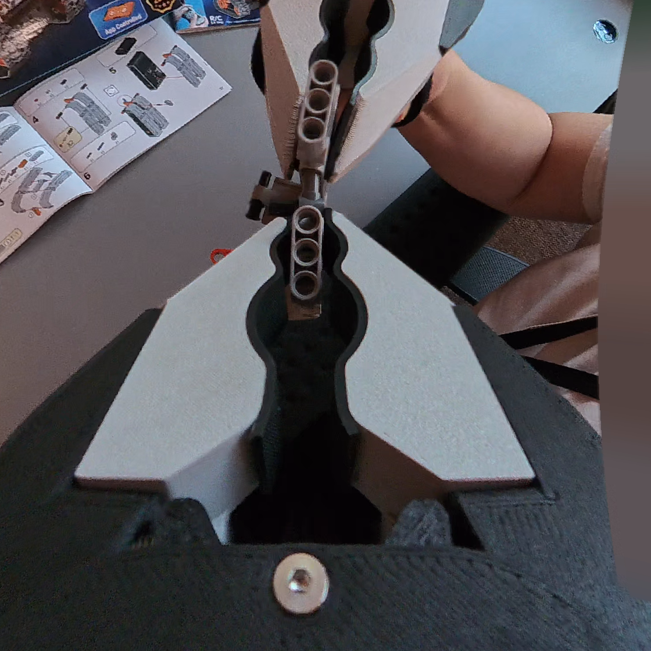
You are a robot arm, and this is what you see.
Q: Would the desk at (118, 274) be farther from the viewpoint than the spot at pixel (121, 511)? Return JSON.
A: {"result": true}
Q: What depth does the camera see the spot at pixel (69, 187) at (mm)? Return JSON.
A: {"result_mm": 430}
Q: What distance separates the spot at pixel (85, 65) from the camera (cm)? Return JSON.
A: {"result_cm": 45.0}
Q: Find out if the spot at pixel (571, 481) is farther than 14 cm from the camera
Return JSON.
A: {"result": false}
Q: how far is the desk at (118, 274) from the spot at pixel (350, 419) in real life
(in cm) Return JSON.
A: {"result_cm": 42.8}
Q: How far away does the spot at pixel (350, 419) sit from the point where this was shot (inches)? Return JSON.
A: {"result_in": 3.0}
